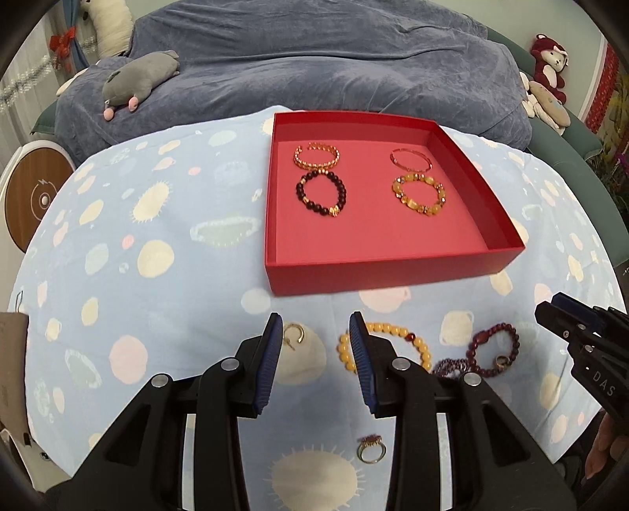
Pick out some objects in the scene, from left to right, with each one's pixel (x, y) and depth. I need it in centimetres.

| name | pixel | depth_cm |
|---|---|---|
| gold bracelet | [308, 166] | 27.7 |
| black bead bracelet | [334, 211] | 23.9 |
| gold bracelet | [343, 348] | 17.2 |
| gold ring | [374, 440] | 13.3 |
| red box | [376, 241] | 22.7 |
| gold bracelet | [396, 187] | 26.5 |
| gold ring | [501, 361] | 15.9 |

